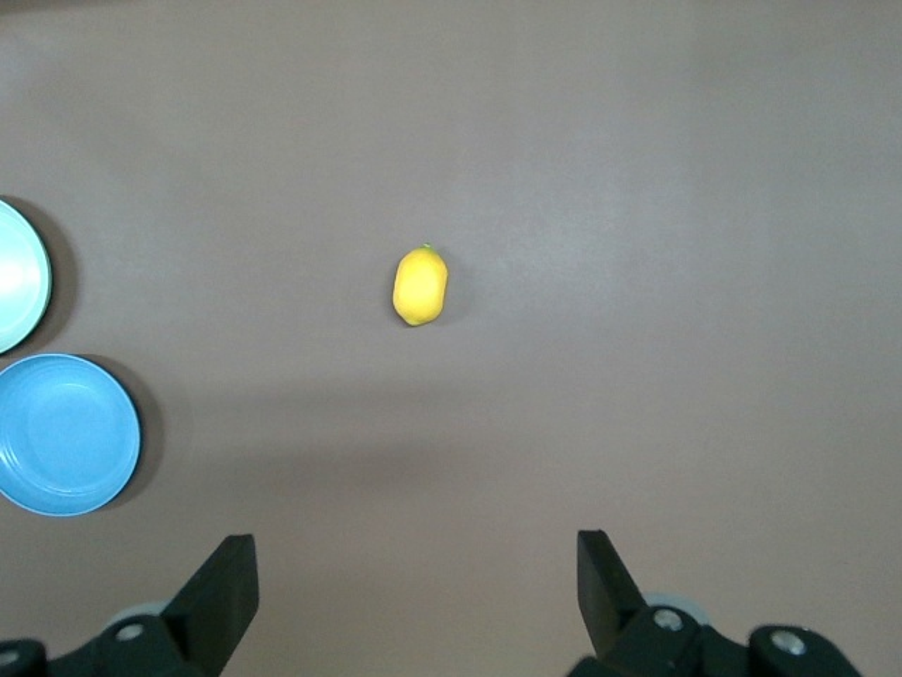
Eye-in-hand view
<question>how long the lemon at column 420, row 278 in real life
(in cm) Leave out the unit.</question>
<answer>9.0</answer>
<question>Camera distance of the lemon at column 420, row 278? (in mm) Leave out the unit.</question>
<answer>584</answer>
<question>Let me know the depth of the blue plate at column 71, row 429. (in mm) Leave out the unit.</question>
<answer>660</answer>
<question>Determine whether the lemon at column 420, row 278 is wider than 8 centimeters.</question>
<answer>No.</answer>
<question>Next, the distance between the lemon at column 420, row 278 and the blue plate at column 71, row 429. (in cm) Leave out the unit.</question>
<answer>47.2</answer>
